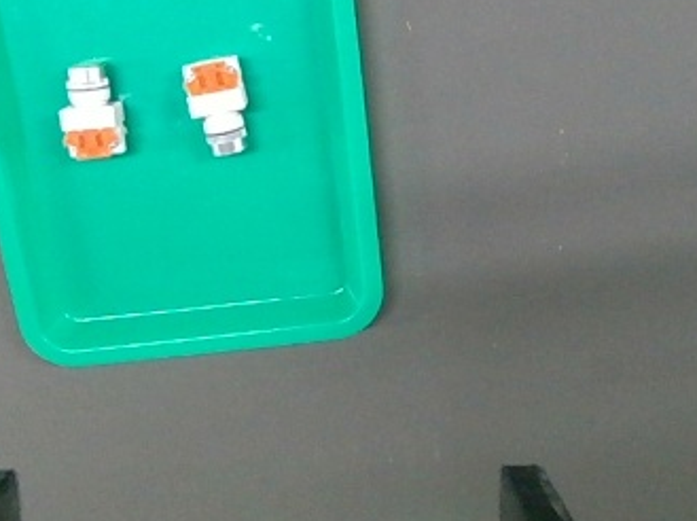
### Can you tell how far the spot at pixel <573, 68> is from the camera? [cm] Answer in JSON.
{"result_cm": 56.8}

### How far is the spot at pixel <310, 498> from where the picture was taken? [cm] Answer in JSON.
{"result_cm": 67.5}

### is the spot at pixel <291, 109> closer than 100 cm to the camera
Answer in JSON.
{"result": true}

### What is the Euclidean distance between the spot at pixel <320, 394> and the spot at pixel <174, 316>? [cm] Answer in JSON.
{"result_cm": 12.9}

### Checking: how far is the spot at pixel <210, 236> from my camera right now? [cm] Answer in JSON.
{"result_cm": 59.7}

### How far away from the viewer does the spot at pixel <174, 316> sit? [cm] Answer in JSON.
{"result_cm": 61.2}

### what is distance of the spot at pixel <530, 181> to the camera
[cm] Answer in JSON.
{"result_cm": 59.4}

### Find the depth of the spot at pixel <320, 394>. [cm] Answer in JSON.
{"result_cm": 64.4}

